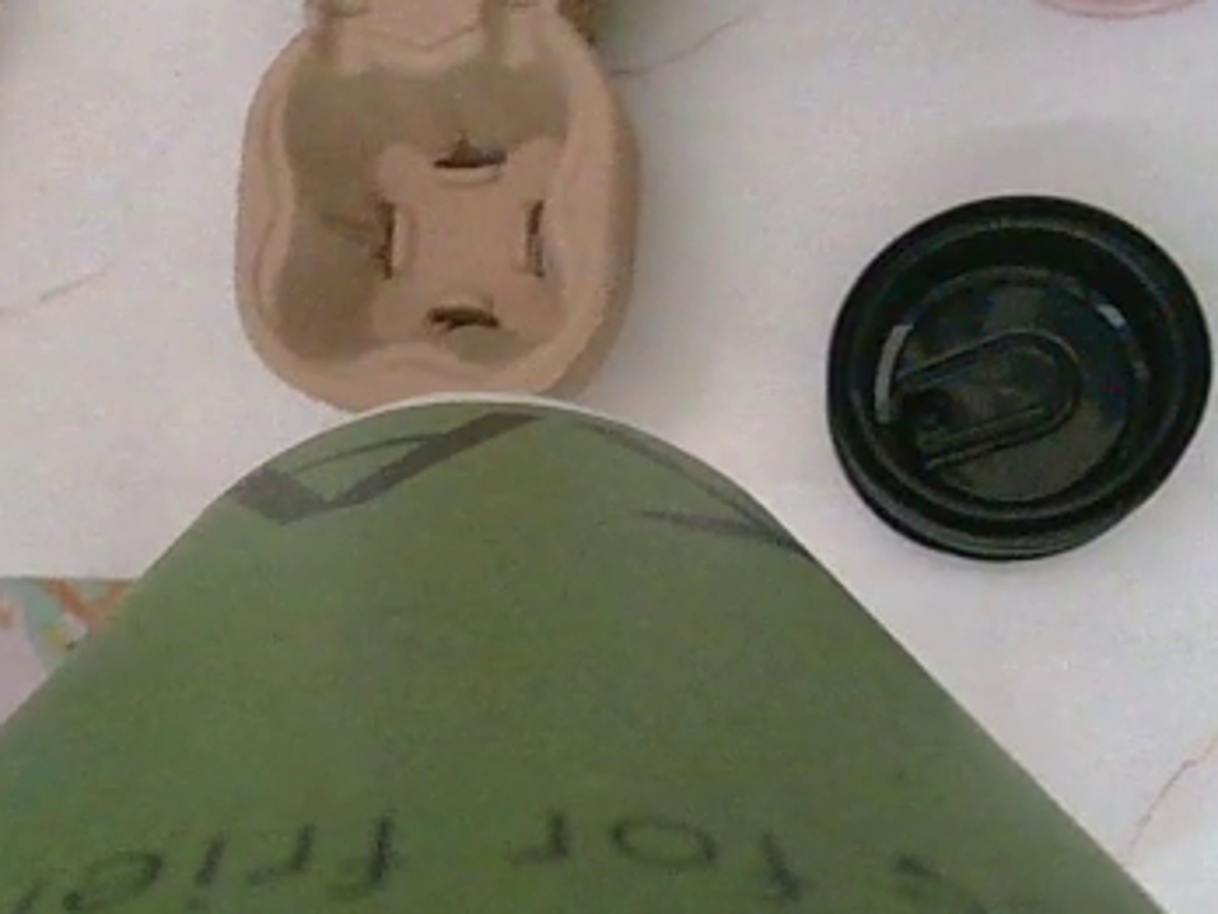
**Question:** Work out the camera-relative left/right, up/down and forward/back move that takes the round black plastic lid at (1020, 351) to the spot where the brown pulp cup carrier at (435, 187) is.
**Answer:** 0.154 metres left, 0.056 metres up, 0.043 metres forward.

**Question:** Do you think the round black plastic lid is narrow enough for the gripper fingers if they open to 0.05 metres?
**Answer:** No.

